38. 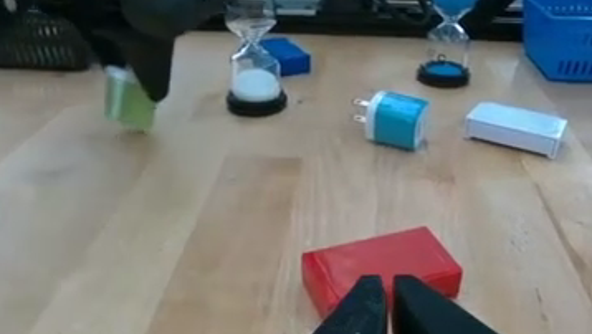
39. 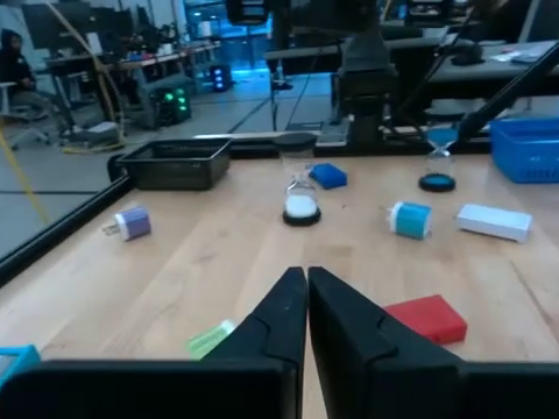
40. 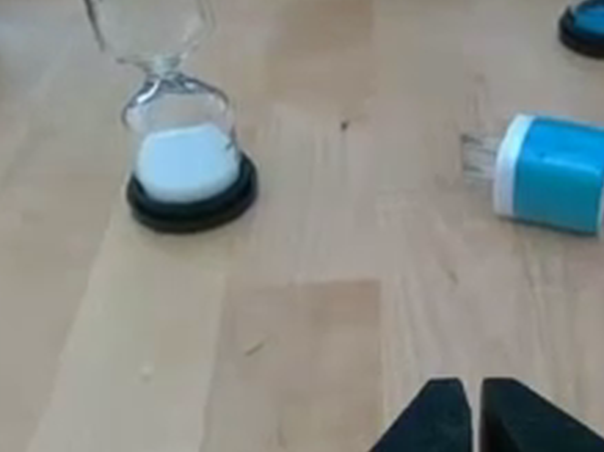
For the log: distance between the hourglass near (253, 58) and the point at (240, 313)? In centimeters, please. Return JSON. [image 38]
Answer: {"answer_cm": 22.4}
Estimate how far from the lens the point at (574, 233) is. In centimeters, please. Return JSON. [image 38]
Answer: {"answer_cm": 26.4}
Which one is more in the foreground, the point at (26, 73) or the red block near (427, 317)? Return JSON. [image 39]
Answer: {"answer": "red block near (427, 317)"}
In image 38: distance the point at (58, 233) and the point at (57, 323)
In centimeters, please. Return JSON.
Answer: {"answer_cm": 6.6}
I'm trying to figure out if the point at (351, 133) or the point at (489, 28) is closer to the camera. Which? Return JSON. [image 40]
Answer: {"answer": "point at (351, 133)"}
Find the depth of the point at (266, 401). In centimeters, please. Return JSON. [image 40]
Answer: {"answer_cm": 24.5}
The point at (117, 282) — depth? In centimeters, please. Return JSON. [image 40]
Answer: {"answer_cm": 29.3}
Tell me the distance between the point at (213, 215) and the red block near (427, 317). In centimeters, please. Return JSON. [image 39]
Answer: {"answer_cm": 29.4}
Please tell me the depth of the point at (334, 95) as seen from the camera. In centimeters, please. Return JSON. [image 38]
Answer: {"answer_cm": 43.6}
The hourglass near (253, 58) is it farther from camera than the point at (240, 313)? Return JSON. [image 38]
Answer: {"answer": true}
